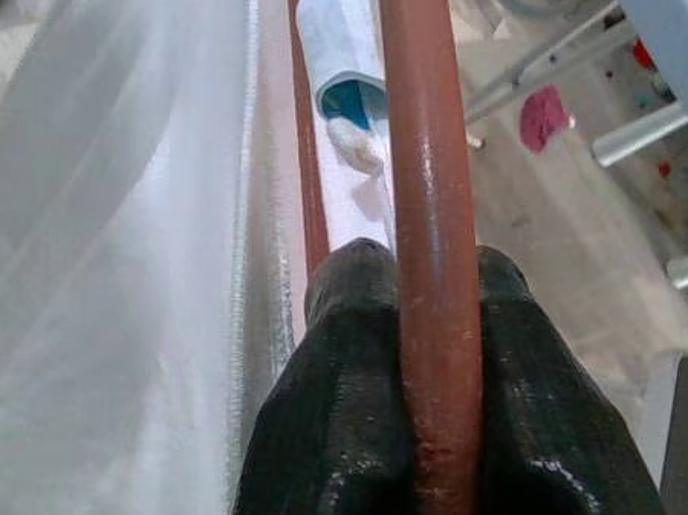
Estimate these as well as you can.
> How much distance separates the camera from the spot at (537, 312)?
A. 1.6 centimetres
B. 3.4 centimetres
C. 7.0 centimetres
C.
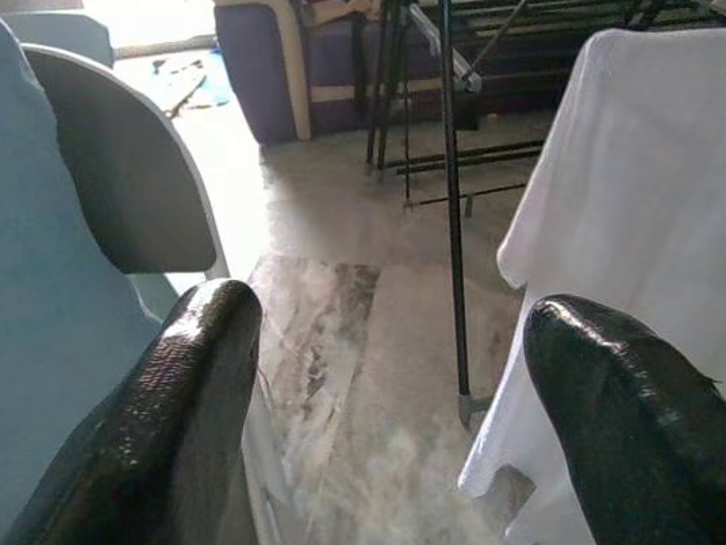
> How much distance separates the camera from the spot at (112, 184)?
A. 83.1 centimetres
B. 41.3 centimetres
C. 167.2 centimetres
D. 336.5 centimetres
B.
